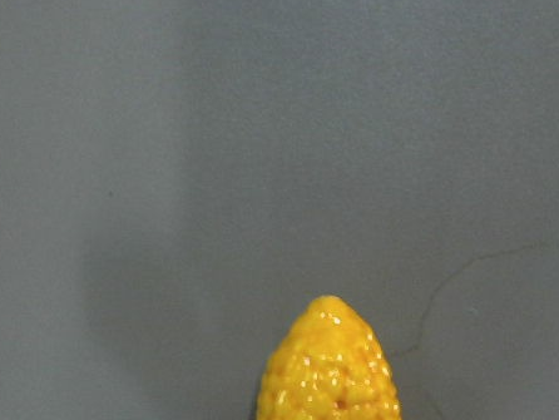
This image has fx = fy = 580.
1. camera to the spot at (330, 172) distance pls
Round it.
About 17 centimeters.
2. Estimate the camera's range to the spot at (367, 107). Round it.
About 17 centimeters.
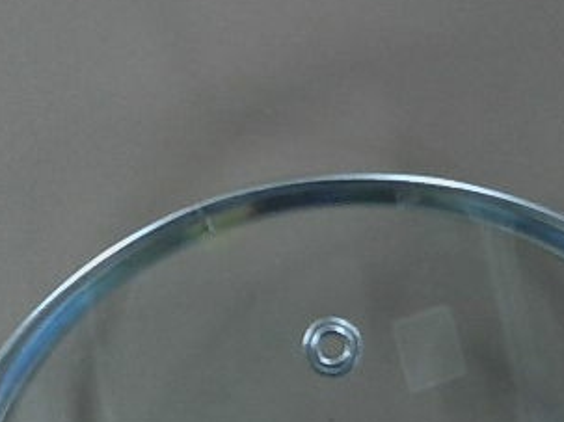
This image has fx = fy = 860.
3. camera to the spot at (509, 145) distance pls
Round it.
About 20 centimeters.
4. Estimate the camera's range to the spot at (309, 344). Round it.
About 20 centimeters.
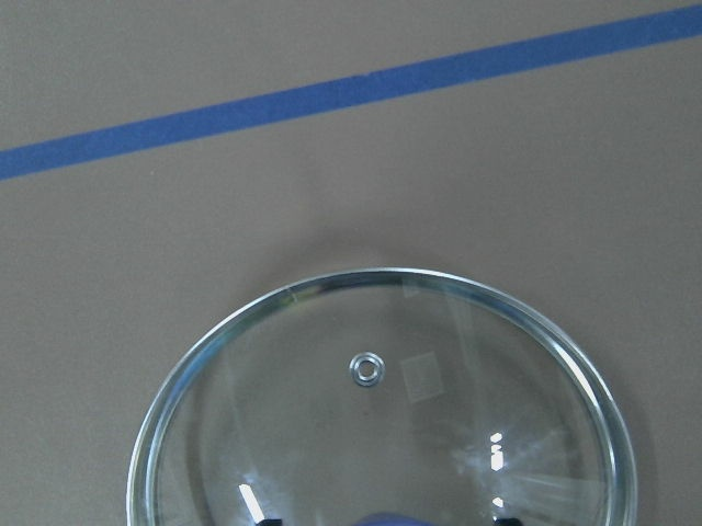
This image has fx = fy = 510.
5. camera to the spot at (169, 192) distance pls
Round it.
About 18 centimeters.
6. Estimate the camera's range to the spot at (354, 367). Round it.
About 18 centimeters.
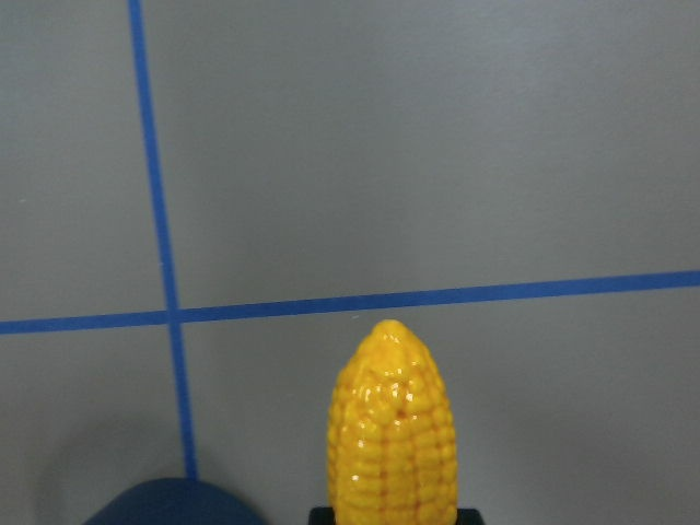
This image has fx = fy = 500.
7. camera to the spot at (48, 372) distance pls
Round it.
About 39 centimeters.
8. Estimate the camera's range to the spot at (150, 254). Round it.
About 37 centimeters.
